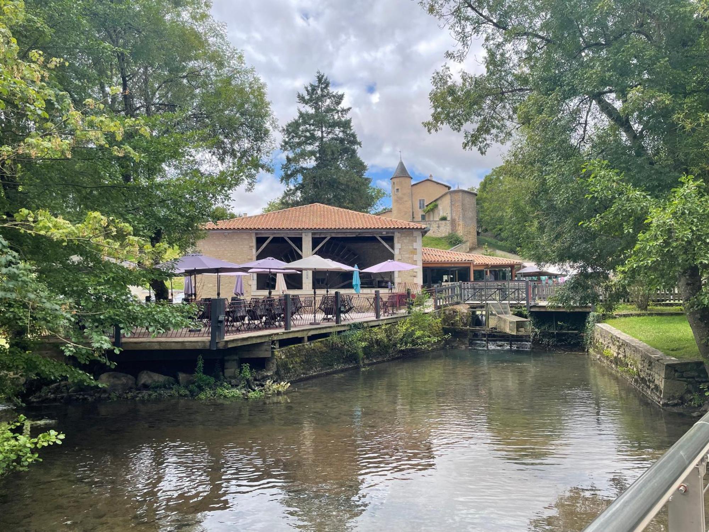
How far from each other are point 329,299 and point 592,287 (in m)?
7.54

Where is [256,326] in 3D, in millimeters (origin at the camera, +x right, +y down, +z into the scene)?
(-2588, 1590, 13344)

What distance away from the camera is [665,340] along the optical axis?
12648 mm

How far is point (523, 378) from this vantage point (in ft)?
47.3

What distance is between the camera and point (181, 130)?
1631 centimetres

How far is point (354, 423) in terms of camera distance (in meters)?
9.89

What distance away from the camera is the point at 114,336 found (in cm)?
1145

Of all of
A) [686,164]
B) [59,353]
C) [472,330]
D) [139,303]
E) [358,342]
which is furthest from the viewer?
[472,330]

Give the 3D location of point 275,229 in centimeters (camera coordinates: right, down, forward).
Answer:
(-363, -169, 2334)

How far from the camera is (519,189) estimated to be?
24.3 m

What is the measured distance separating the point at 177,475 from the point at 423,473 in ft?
11.4

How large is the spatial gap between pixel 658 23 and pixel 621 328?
9424 millimetres

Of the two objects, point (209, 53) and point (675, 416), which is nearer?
point (675, 416)

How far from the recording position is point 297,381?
13.7 m

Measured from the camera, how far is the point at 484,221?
54.5 m

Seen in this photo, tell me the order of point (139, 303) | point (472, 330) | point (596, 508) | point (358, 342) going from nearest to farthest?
point (596, 508) → point (139, 303) → point (358, 342) → point (472, 330)

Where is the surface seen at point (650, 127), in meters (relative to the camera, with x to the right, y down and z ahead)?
(5.77, -2.70, 9.89)

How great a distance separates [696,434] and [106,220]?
4854 millimetres

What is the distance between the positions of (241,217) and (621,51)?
19453 mm

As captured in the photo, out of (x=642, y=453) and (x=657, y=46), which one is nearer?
(x=642, y=453)

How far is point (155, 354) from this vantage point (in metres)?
12.0

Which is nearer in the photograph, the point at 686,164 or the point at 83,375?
the point at 83,375

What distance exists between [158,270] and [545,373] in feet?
38.1
